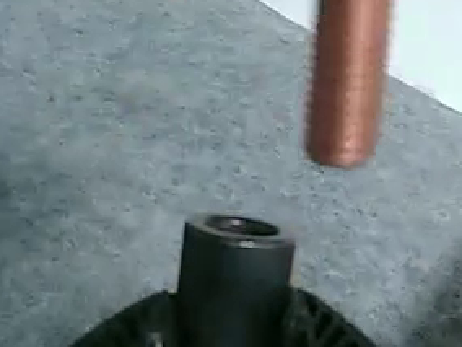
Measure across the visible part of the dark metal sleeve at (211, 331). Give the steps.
Physical size: about 1.9 cm
Opposite edges: (167, 324), (278, 342)
Apparent size = sqrt((278 - 167)^2 + (342 - 324)^2) = 112 px
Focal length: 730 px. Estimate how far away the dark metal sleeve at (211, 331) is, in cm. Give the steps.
Depth = focal length * physical size / apparent size = 730 * 1.9 / 112 = 12.4 cm
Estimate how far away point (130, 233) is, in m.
0.318
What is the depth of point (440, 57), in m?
0.516
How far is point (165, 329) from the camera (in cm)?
11.8
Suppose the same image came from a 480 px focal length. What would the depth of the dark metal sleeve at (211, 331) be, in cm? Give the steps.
Depth = focal length * physical size / apparent size = 480 * 1.9 / 112 = 8.1 cm
